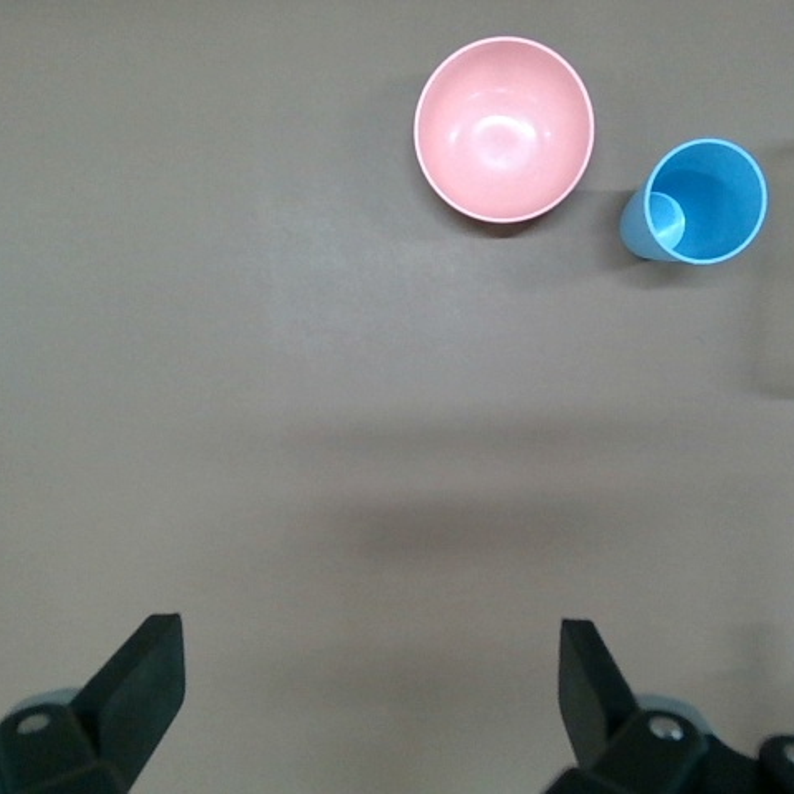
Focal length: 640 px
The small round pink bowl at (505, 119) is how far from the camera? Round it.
51 cm
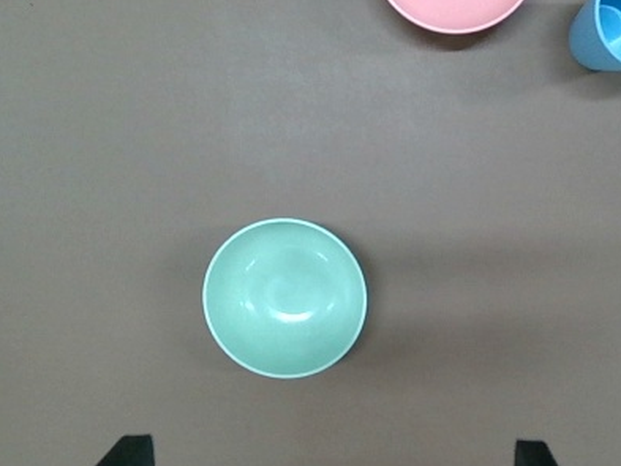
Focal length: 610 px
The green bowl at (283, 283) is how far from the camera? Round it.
55 cm
